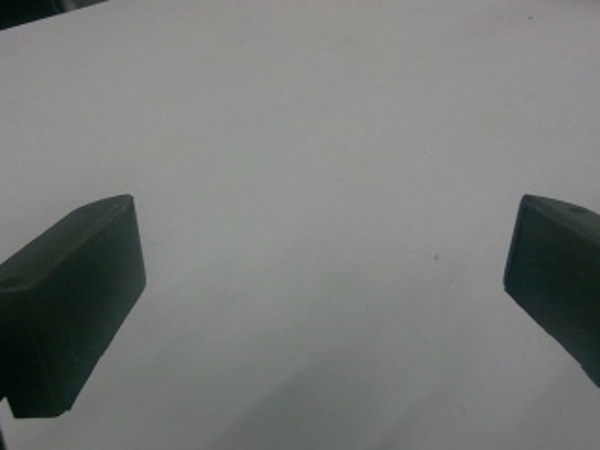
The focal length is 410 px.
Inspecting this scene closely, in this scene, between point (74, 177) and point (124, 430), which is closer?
point (124, 430)

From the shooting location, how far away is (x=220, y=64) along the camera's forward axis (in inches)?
11.10

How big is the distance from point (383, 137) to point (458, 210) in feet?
0.19

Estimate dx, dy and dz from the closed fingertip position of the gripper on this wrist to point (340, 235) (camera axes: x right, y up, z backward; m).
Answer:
(0.014, -0.009, -0.072)

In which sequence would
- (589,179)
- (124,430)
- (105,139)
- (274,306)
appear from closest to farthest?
(124,430) → (274,306) → (589,179) → (105,139)

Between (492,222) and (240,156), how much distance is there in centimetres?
12.6

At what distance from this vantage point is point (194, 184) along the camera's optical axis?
20.4 cm

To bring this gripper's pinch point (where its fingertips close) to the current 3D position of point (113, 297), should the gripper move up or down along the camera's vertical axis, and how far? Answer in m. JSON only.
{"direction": "down", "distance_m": 0.019}

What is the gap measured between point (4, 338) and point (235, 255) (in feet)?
0.38

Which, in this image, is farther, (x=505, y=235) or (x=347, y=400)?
(x=505, y=235)

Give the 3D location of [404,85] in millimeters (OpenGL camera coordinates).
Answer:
(64, 86, -250)

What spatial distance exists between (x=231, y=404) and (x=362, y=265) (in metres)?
0.07

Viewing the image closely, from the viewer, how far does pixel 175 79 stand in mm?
272

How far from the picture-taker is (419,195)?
0.19 m

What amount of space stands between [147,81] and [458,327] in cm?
24.4

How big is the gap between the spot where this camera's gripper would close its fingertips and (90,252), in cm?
5.4

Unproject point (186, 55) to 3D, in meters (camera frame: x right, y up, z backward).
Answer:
(-0.082, 0.123, -0.292)

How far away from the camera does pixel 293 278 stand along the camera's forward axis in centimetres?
16.7

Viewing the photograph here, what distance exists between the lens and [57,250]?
7.1 cm

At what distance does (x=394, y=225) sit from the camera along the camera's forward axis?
7.11 inches

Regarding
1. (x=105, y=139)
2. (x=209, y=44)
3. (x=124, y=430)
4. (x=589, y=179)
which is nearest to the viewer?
(x=124, y=430)

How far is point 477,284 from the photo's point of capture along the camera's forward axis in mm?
161

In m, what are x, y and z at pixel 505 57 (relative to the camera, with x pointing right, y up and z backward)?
(0.134, 0.110, -0.266)

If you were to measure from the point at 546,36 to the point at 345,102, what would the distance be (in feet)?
0.53

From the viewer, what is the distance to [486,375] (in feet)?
0.46

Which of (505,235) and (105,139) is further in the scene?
(105,139)

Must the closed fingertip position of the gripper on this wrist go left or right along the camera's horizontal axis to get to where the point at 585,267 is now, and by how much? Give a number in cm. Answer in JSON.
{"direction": "right", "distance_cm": 4.8}
